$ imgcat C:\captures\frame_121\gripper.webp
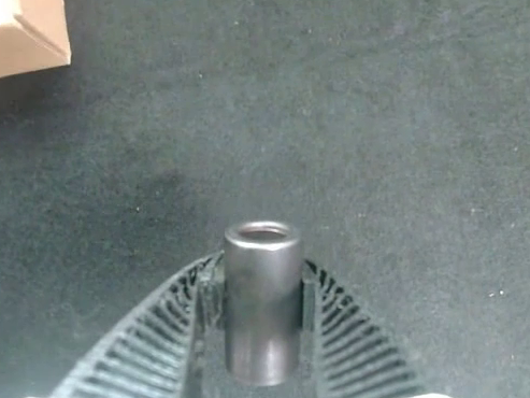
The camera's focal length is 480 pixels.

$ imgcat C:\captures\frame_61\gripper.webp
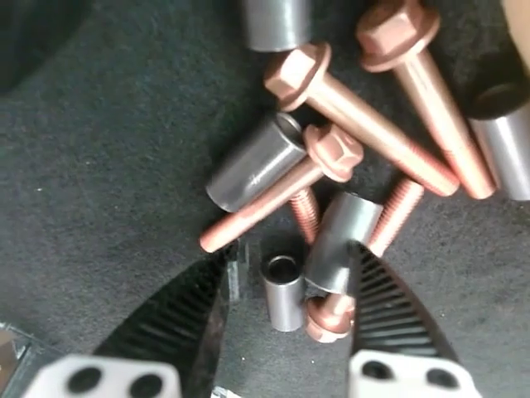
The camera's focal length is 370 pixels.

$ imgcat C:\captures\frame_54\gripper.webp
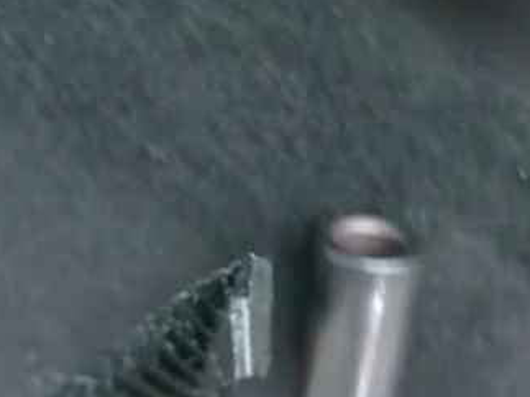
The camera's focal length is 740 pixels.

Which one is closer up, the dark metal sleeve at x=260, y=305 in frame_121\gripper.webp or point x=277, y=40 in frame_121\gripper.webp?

the dark metal sleeve at x=260, y=305 in frame_121\gripper.webp

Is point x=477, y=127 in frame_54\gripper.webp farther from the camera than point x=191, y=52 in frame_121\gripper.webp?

no

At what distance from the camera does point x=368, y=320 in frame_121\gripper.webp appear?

approx. 10.3 centimeters

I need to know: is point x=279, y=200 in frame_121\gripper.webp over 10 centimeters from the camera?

yes

